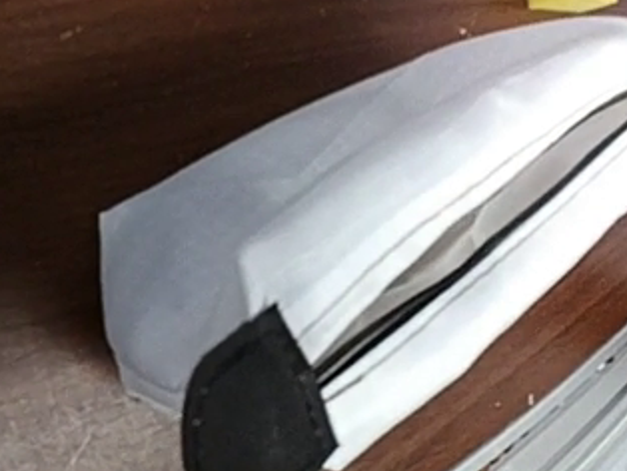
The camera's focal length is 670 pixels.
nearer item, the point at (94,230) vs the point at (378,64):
the point at (94,230)
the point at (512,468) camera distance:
34.4 centimeters
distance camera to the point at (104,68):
20.1 centimeters
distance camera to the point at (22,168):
18.4 centimeters
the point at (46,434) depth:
18.6 centimeters
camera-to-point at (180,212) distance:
18.5 centimeters
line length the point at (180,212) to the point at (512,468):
25.4 centimeters
